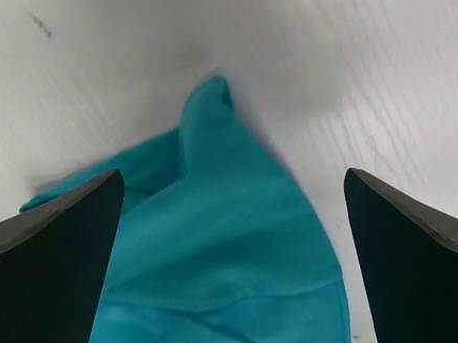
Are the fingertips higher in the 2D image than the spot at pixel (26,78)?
No.

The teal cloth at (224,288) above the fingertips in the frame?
No.

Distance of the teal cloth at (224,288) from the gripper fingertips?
3.7 in.

